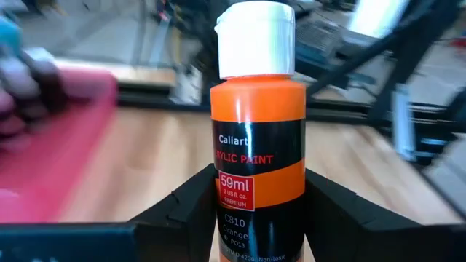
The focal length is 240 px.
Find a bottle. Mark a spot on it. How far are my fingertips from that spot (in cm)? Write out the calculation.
Where the fingertips would meet: at (257, 174), depth ≈ 11.0 cm
Bottle: at (258, 101), depth ≈ 7.4 cm
Ahead = object depth − fingertip depth = 7.4 − 11.0 = -3.6 cm
Right of the fingertips ≈ -0.3 cm
Down from the fingertips ≈ -2.9 cm
Distance = √(ahead² + right² + down²) = √((-3.6)² + (-0.3)² + (-2.9)²) = 4.6 cm
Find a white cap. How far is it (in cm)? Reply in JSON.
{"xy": [255, 28], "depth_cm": 7.4}
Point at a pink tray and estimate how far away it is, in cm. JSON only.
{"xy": [30, 178], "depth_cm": 28.8}
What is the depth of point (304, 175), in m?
0.089
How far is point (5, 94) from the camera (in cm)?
29.4
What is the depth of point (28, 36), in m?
2.600
